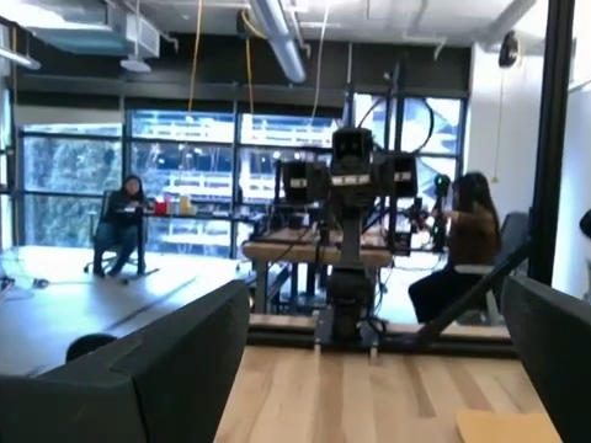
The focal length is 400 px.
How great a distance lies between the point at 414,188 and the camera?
1.840ft

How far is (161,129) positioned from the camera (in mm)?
4807

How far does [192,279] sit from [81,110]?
2.40 metres

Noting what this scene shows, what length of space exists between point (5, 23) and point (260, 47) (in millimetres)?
2556

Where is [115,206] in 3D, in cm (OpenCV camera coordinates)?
(-192.5, -16.4, 450.4)

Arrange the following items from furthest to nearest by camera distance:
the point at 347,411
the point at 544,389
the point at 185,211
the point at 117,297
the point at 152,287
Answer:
the point at 185,211, the point at 152,287, the point at 117,297, the point at 347,411, the point at 544,389

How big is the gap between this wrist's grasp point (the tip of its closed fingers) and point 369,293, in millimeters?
656

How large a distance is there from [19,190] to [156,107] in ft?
6.22

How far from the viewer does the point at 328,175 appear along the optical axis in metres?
0.54

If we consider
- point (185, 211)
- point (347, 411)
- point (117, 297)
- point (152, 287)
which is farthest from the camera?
point (185, 211)

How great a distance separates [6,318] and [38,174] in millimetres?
2170

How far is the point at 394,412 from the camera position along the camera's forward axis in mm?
547

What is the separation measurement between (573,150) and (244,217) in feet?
11.47

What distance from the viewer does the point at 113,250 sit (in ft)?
14.83

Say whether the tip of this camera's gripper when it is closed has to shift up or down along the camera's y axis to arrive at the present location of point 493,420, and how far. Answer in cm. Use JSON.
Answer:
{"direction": "down", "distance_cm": 24.1}

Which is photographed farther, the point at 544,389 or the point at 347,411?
the point at 347,411

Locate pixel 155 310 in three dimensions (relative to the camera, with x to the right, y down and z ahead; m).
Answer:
(-1.203, 0.777, 3.594)

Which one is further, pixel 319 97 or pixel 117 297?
pixel 319 97

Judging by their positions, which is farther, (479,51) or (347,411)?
(479,51)

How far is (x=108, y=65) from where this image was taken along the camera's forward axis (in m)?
4.79

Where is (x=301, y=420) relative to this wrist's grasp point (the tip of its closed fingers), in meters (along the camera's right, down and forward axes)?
(-0.014, 0.247, 0.425)

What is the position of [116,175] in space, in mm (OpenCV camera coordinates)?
(-2065, -535, 4865)

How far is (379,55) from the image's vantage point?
455.9cm

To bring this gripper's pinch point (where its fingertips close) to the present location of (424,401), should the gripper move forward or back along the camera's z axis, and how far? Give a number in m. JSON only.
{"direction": "forward", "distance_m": 0.469}

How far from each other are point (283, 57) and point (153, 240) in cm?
251.5

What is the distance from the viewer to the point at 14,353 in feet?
9.01

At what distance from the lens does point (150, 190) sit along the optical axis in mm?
4842
